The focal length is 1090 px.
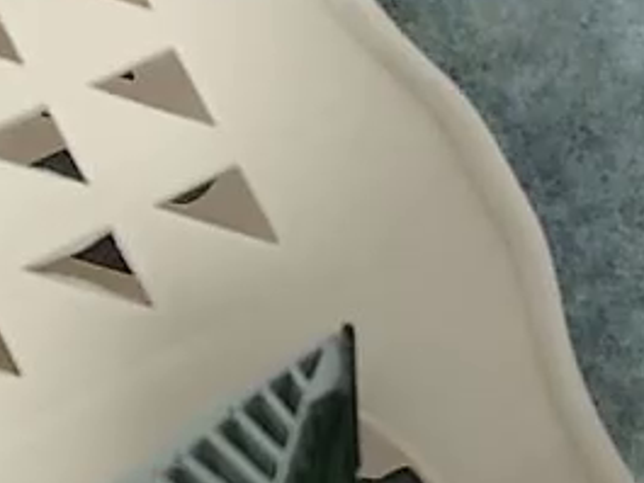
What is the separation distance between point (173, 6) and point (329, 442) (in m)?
0.066

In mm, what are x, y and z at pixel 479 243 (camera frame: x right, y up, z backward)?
(22, 0, -152)

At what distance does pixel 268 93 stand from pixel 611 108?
73mm

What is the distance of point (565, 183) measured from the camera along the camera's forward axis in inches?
7.51

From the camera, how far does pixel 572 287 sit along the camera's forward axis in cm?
18.8

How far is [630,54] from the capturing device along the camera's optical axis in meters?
0.195

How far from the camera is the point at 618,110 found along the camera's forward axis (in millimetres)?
193

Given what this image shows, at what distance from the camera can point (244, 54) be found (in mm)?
152

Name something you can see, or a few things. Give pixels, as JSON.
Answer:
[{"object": "basket", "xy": [1, 280]}]

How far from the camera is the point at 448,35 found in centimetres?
19.5

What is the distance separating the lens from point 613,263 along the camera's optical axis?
0.619ft

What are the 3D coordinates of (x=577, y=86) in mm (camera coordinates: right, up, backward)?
(46, 28, -194)

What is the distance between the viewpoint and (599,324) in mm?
187

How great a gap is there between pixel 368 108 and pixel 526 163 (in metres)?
0.048
